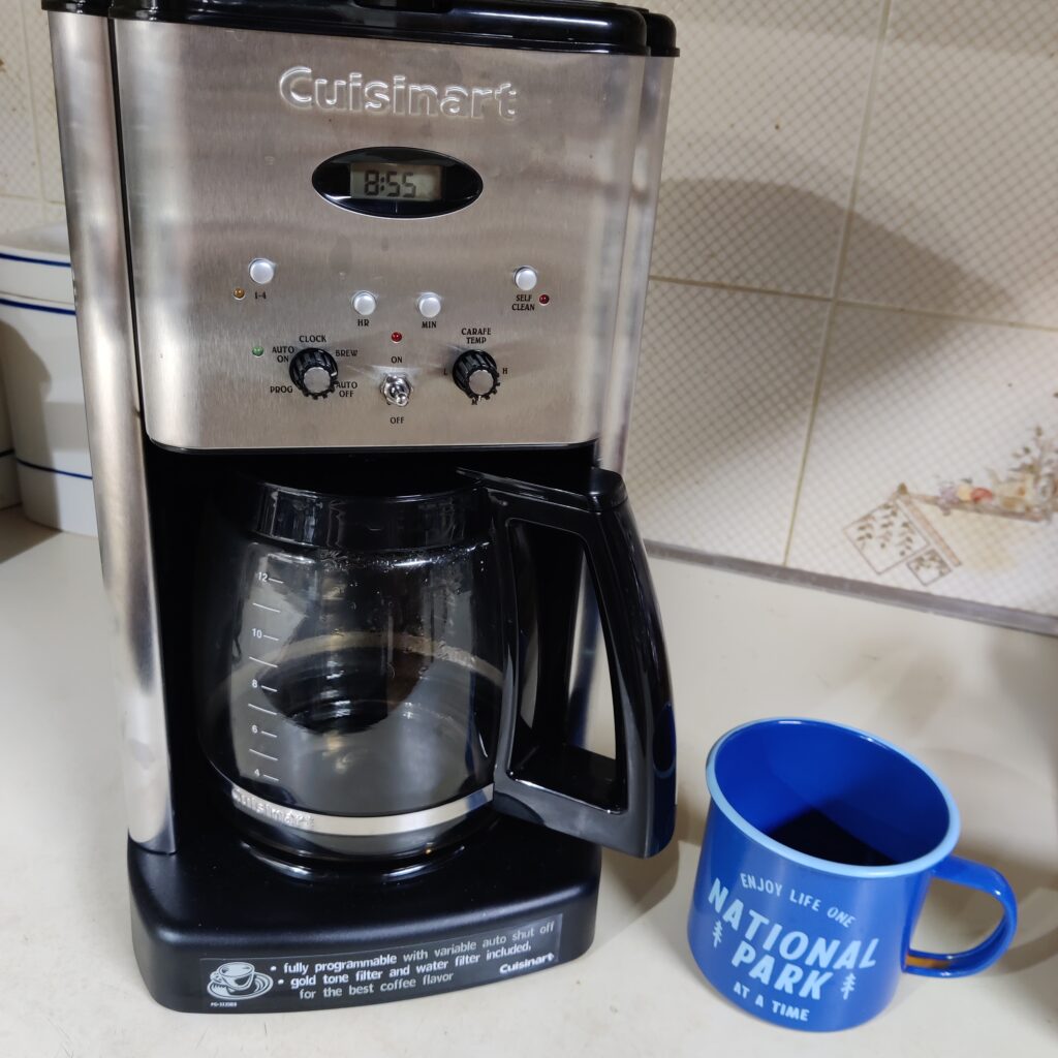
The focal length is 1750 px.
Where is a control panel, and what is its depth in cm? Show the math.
Pixel: (372, 246)
Opposite edges: (131, 224), (644, 279)
Span in the image = √((644 − 131)² + (279 − 224)²) = 516 px
Actual span ≈ 17.6 cm
Depth = focal length × actual span / span in the image = 1750 × 17.6 / 516 = 59.7 cm
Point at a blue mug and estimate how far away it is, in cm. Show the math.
Pixel: (825, 875)
Opposite edges: (799, 719), (849, 1027)
Span in the image = √((849 − 799)² + (1027 − 719)²) = 312 px
Actual span ≈ 12.1 cm
Depth = focal length × actual span / span in the image = 1750 × 12.1 / 312 = 67.9 cm
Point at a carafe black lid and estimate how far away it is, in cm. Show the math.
Pixel: (368, 512)
Opposite edges: (241, 515), (487, 512)
Span in the image = √((487 − 241)² + (515 − 512)²) = 246 px
Actual span ≈ 9.3 cm
Depth = focal length × actual span / span in the image = 1750 × 9.3 / 246 = 66.2 cm
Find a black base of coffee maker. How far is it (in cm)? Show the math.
Pixel: (356, 922)
Opposite edges: (134, 937), (595, 902)
Span in the image = √((595 − 134)² + (937 − 902)²) = 462 px
Actual span ≈ 18.1 cm
Depth = focal length × actual span / span in the image = 1750 × 18.1 / 462 = 68.6 cm
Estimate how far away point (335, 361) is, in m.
0.609
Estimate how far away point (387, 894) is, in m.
0.695
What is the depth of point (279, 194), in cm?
58.5
